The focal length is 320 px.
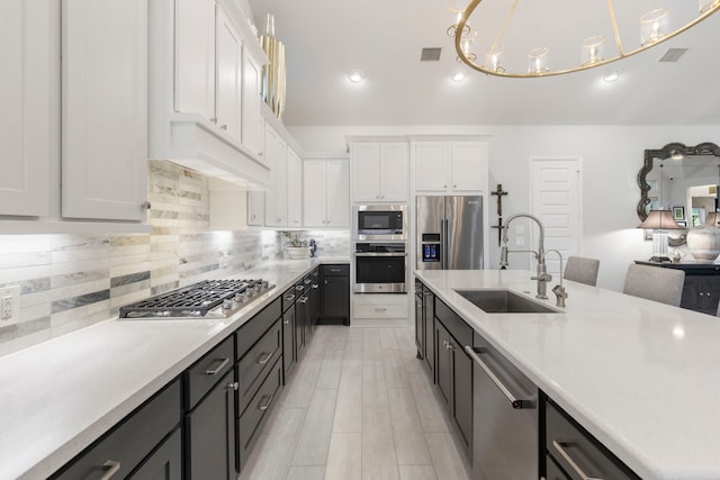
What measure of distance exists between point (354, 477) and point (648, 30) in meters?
3.09

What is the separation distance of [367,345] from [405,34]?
353 centimetres

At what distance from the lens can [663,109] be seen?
4.73m

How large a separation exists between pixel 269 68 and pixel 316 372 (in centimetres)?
290

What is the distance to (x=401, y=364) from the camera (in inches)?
120

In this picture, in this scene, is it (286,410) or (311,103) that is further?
(311,103)

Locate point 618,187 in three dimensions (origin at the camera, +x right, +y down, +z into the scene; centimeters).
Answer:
(406, -83, 499)

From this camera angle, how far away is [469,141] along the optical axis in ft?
14.1

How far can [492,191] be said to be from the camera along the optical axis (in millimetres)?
4922

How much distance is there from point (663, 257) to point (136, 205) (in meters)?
6.24

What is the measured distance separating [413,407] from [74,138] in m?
2.40

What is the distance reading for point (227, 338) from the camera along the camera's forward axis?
1396 millimetres

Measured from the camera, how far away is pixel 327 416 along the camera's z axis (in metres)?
2.22

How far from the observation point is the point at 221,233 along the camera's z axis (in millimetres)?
2707

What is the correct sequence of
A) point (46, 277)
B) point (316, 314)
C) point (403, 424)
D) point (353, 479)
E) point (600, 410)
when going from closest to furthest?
point (600, 410), point (46, 277), point (353, 479), point (403, 424), point (316, 314)

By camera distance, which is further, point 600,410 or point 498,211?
point 498,211

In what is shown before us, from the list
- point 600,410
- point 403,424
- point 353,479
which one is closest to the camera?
point 600,410

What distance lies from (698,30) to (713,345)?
4624mm

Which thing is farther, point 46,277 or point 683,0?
point 683,0

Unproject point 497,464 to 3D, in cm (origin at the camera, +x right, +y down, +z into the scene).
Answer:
(53, 86, 121)

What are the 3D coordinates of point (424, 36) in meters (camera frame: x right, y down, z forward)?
(0.72, -2.28, 3.56)

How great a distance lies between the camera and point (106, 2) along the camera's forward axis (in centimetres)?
108

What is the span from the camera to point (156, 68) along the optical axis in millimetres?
1358
